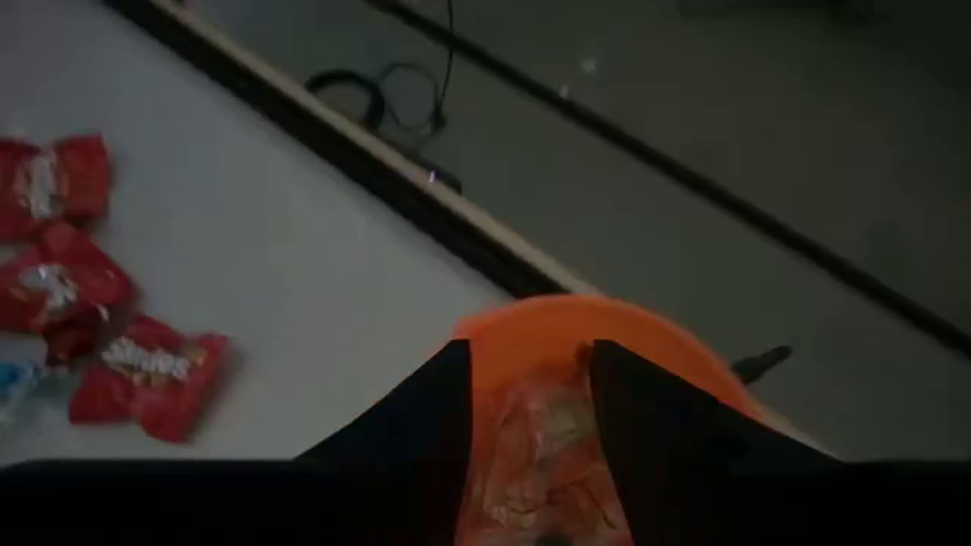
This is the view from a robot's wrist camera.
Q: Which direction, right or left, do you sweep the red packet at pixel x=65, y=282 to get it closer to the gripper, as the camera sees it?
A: Right
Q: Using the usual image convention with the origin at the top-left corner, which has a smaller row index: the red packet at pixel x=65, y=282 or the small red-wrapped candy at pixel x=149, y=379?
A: The red packet
